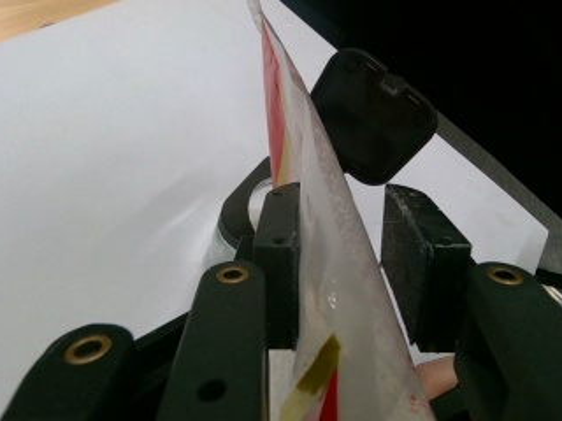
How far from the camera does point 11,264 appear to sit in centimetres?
25.5

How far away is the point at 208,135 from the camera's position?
345mm

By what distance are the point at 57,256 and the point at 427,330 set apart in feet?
0.852

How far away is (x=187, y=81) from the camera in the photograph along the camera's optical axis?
0.366 m

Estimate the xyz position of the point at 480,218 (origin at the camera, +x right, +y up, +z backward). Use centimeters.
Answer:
(21.7, -0.9, -40.0)

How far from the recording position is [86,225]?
28.0 centimetres

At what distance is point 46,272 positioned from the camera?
0.259 metres

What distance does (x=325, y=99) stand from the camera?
228mm

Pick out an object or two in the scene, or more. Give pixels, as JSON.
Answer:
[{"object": "packet", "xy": [325, 264]}]

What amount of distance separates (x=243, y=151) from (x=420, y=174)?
0.193 m

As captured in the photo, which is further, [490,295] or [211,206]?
[211,206]

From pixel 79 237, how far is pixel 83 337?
0.782 feet

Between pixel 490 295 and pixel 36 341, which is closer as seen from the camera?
pixel 490 295

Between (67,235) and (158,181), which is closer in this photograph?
(67,235)

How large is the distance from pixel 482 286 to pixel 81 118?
1.080 ft

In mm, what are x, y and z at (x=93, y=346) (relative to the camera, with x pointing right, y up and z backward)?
(-30, -22, -62)

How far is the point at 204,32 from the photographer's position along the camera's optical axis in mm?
401

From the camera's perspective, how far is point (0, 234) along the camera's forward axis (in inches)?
10.28
